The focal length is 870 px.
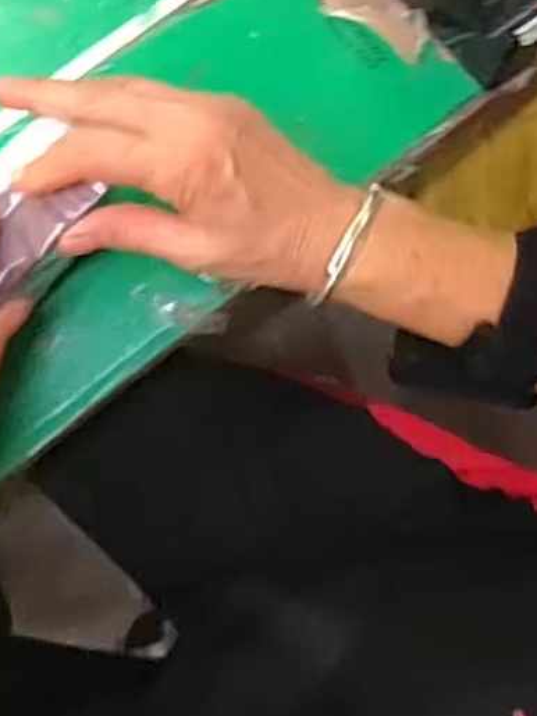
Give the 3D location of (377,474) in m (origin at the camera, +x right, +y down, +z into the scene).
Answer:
(0.063, 0.063, 0.534)

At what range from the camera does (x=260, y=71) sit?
46.8 centimetres

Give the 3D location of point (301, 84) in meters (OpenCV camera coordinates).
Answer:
(0.019, -0.154, 0.470)

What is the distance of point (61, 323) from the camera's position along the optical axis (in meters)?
0.45

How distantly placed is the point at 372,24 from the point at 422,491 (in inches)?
10.40

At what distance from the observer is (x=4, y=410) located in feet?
1.47

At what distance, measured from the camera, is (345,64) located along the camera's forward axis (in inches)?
18.49

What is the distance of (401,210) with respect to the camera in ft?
1.25

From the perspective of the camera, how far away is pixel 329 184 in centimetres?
38.3

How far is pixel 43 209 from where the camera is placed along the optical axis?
14.95 inches

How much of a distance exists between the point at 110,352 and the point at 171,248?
0.313 ft

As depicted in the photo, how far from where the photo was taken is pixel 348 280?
376 mm

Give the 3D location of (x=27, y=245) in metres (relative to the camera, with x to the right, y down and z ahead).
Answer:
(-0.107, -0.051, 0.382)

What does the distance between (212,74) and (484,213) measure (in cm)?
50.2

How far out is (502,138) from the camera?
0.86 metres
